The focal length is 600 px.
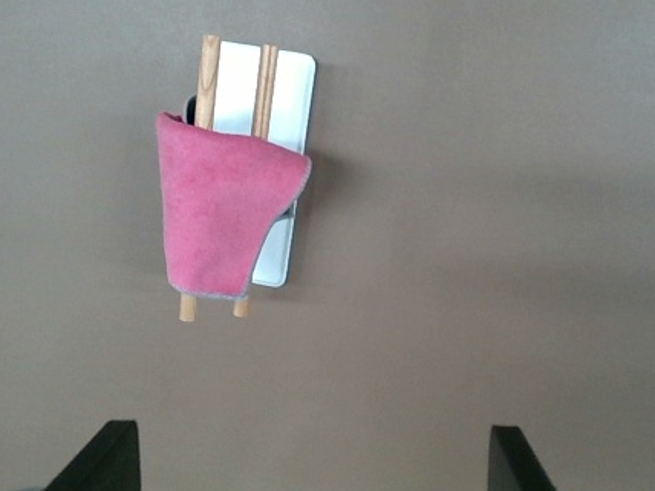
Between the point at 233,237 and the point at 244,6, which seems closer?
the point at 233,237

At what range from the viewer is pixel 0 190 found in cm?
64.1

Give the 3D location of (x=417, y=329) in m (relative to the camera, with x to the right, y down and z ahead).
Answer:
(0.097, 0.090, 0.635)

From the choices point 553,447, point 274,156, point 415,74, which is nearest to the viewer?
point 274,156

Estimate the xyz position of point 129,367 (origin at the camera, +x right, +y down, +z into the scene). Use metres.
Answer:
(-0.223, 0.138, 0.682)

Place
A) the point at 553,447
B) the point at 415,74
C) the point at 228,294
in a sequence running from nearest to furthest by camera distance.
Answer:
1. the point at 228,294
2. the point at 415,74
3. the point at 553,447

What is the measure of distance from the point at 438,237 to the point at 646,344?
25.1 centimetres

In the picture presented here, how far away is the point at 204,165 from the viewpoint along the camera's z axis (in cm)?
46.9

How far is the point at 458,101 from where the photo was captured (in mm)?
569

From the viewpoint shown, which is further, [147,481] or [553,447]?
[147,481]

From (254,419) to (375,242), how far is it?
9.89 inches

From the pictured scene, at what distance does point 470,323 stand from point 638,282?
0.582 feet

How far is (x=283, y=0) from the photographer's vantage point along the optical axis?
0.562 meters

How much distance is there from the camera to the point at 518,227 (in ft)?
1.951

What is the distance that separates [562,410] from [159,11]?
590 mm

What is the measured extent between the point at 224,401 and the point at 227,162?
32.3cm

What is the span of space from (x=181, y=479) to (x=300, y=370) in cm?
20.7

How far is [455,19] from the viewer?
549mm

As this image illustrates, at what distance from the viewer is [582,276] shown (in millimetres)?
601

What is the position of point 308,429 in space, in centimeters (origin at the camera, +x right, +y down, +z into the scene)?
(-2.1, 20.9, 67.9)

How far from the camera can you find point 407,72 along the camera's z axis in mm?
567

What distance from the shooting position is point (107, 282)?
2.155 feet

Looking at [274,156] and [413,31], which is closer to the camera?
[274,156]
